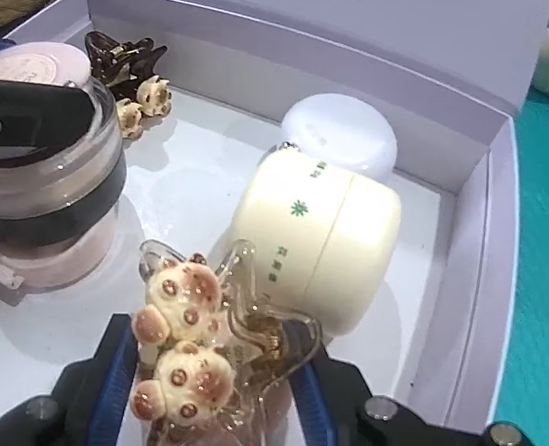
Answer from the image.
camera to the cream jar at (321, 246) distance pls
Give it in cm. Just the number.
11.8
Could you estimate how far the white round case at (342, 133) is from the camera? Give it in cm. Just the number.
16.4
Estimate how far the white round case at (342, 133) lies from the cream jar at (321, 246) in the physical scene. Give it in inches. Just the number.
2.5
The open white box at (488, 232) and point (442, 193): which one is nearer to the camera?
open white box at (488, 232)
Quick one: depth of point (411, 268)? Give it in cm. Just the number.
17.5
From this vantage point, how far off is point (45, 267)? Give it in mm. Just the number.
135
